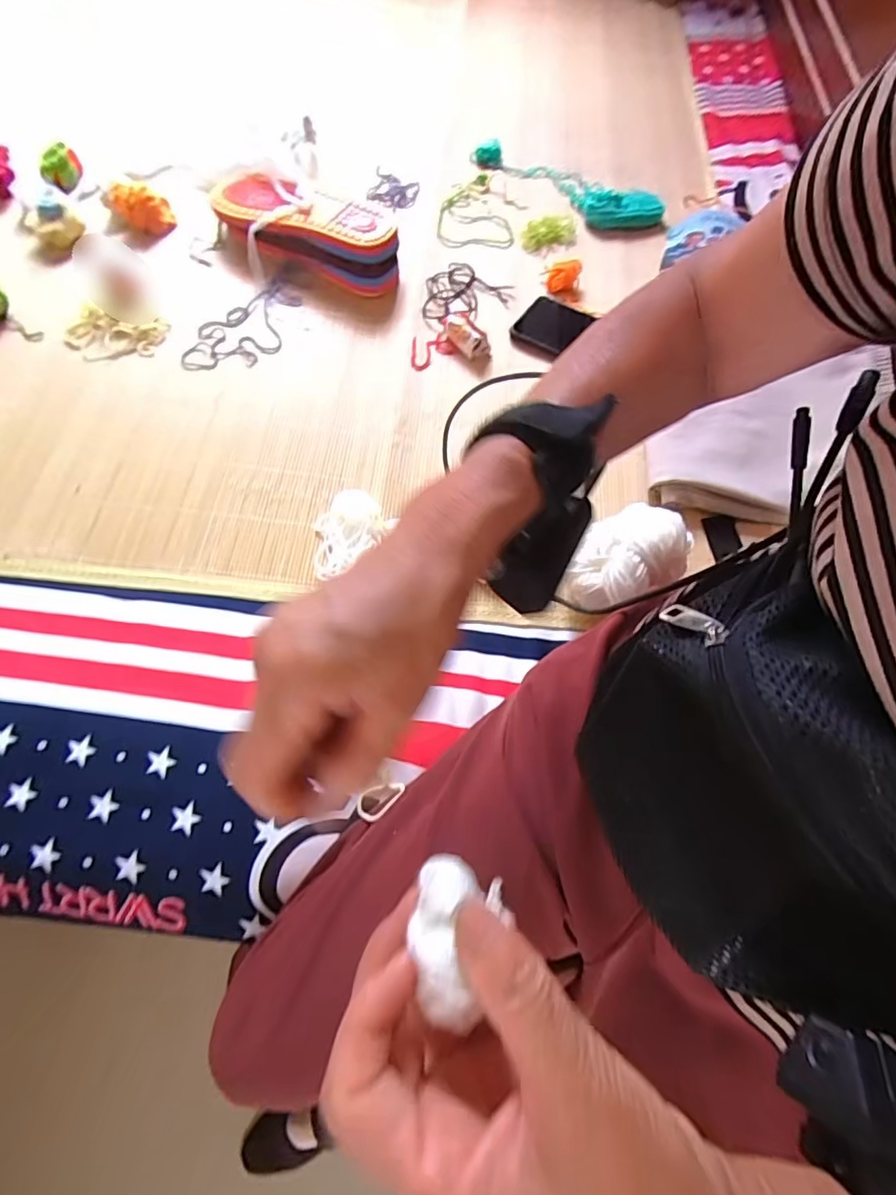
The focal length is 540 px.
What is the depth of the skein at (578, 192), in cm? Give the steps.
Edge pixels: (471, 159), (664, 223)
Physical size ≈ 28.4 cm
Apparent size = √((664 − 471)² + (223 − 159)²) = 203 px
Distance from the camera = focal length × physical size ÷ apparent size = 540 × 28.4 ÷ 203 = 75.5 cm
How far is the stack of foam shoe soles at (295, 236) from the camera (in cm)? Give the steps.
Edge pixels: (212, 189), (398, 280)
Physical size ≈ 25.4 cm
Apparent size = √((398 − 212)² + (280 − 189)²) = 207 px
Distance from the camera = focal length × physical size ÷ apparent size = 540 × 25.4 ÷ 207 = 66.3 cm
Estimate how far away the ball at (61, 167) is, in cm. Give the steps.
Edge pixels: (41, 154), (81, 180)
Physical size ≈ 6.3 cm
Apparent size = √((81 − 41)² + (180 − 154)²) = 48 px
Distance from the camera = focal length × physical size ÷ apparent size = 540 × 6.3 ÷ 48 = 70.9 cm
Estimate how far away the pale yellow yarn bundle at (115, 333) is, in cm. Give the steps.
Edge pixels: (67, 328), (159, 347)
Physical size ≈ 10.7 cm
Apparent size = √((159 − 67)² + (347 − 328)²) = 94 px
Distance from the camera = focal length × physical size ÷ apparent size = 540 × 10.7 ÷ 94 = 61.5 cm
